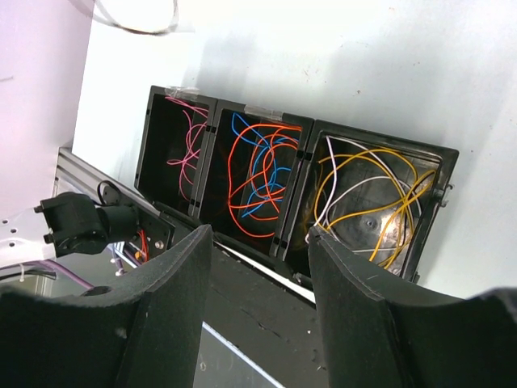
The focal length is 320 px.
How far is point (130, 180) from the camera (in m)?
0.578
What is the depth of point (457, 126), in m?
0.294
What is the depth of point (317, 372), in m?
0.379
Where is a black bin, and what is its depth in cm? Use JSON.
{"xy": [365, 189], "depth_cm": 34.4}
